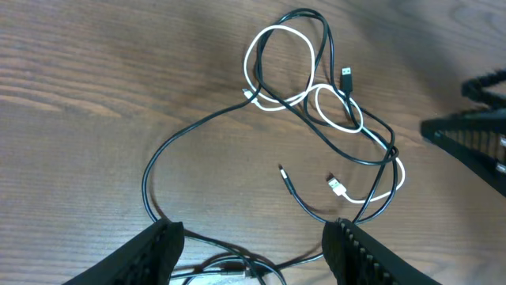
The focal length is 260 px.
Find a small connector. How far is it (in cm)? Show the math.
Location: (337, 187)
Edge pixels: (329, 179), (343, 193)
Span in the image = √((343 - 329)² + (193 - 179)²) = 20 px
Physical span ≈ 2.8 cm
Depth = focal length · physical span / span in the image = 260 · 2.8 / 20 = 36.4 cm
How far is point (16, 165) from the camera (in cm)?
26.5
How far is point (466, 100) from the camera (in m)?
0.46
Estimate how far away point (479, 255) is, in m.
0.41
